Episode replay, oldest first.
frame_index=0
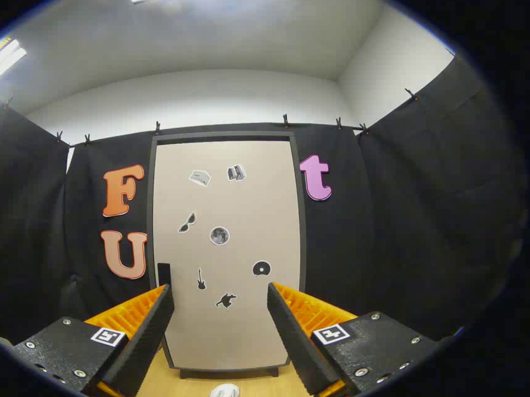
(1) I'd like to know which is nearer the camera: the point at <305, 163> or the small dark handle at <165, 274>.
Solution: small dark handle at <165, 274>
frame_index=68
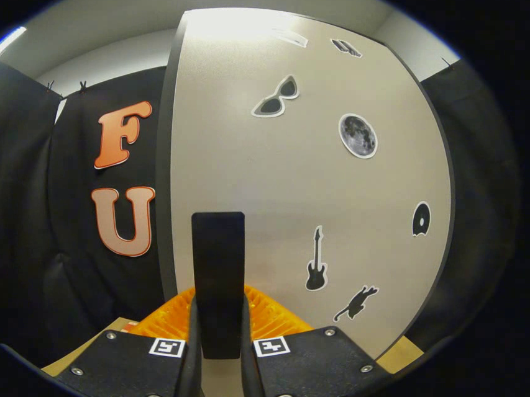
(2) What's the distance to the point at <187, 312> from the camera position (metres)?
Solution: 0.096
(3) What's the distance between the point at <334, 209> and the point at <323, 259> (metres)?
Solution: 0.049
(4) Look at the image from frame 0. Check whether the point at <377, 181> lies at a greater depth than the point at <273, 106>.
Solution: no
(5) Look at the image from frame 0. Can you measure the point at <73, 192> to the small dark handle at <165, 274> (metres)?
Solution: 1.044
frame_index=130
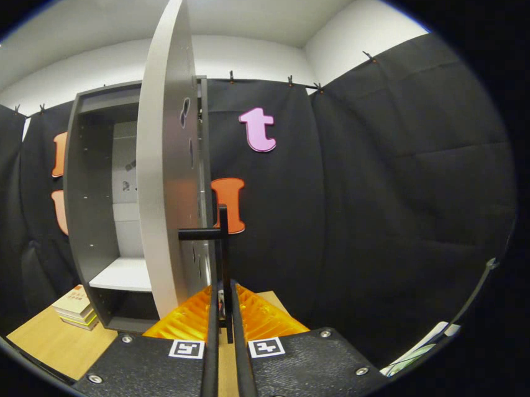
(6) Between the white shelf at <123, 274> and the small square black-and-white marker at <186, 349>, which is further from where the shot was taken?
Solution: white shelf
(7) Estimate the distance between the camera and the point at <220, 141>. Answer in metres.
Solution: 0.949
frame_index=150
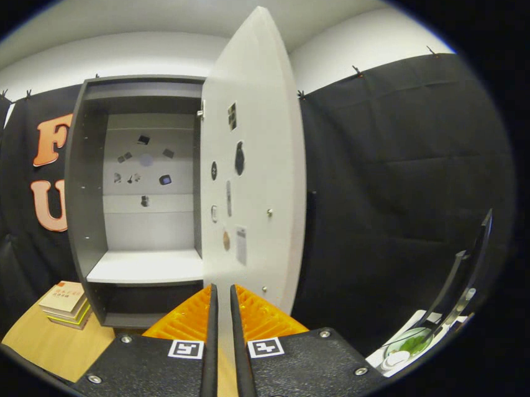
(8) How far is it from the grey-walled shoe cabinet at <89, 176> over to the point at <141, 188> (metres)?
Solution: 0.207
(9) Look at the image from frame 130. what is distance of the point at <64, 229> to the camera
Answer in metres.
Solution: 0.611
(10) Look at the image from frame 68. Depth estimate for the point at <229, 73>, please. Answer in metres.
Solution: 0.149
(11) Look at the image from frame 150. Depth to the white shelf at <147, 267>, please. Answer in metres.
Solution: 0.460
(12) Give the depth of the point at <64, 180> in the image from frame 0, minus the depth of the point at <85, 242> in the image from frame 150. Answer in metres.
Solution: 0.439
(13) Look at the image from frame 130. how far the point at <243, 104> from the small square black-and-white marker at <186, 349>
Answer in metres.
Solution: 1.143
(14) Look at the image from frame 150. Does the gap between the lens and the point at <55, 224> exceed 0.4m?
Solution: yes
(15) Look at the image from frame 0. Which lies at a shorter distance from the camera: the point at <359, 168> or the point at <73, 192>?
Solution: point at <73, 192>
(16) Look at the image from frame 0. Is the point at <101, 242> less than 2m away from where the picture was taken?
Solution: yes
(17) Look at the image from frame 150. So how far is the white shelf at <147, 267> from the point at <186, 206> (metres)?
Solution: 0.297
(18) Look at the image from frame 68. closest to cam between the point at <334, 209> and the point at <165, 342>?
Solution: point at <165, 342>
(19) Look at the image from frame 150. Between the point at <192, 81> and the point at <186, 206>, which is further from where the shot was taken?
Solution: point at <186, 206>
